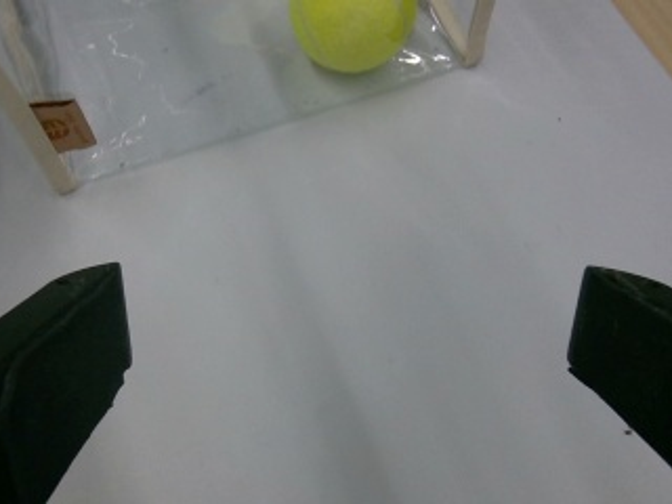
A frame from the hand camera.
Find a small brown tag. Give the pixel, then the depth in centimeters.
[61, 127], 18.9 centimetres
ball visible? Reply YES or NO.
YES
